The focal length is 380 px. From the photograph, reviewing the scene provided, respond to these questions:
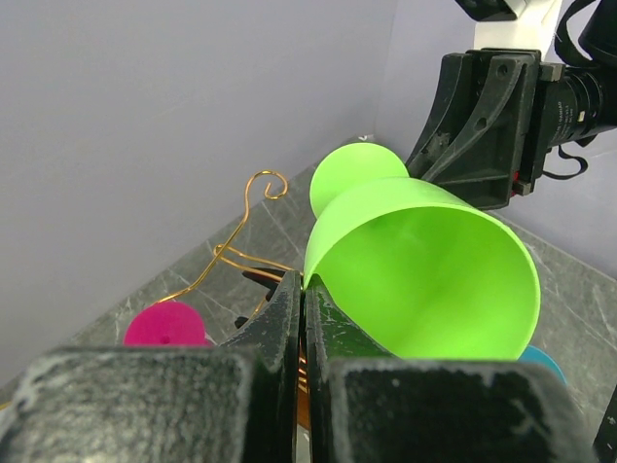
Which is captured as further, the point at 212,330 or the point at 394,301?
the point at 212,330

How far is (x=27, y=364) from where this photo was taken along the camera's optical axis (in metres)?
0.598

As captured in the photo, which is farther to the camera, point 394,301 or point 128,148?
point 128,148

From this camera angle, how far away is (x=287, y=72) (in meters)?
0.674

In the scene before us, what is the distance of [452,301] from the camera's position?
17.2 centimetres

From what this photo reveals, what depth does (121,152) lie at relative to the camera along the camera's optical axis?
520 mm

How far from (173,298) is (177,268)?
2.49 inches

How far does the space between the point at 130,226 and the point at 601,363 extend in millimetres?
802

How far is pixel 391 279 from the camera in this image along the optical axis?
0.195 metres

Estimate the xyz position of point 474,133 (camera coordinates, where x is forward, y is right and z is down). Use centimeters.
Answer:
(24.8, 10.8, -6.4)

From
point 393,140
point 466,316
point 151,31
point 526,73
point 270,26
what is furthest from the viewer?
point 393,140

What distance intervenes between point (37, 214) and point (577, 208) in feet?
2.995

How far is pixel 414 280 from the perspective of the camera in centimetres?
19.0

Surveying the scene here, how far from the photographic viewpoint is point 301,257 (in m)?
0.745

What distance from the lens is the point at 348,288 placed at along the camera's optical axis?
0.192 metres

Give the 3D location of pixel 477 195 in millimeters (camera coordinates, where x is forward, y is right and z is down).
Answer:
(274, 122, -26)

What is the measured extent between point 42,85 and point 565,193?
0.863 m

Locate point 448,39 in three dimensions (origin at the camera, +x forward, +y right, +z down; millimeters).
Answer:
(733, 270, -372)

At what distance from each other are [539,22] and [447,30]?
561mm

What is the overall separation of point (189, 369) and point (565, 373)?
0.751 meters

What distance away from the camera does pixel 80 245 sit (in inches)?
21.80

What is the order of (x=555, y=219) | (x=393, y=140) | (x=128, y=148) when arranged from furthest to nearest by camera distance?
(x=393, y=140) → (x=555, y=219) → (x=128, y=148)
